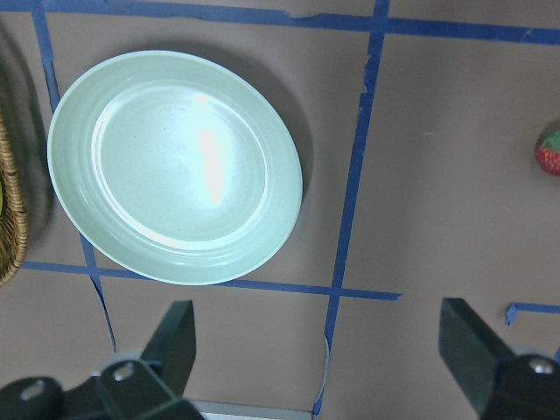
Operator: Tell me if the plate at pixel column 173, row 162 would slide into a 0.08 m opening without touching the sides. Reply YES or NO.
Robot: NO
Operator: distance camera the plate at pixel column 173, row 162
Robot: 0.327 m
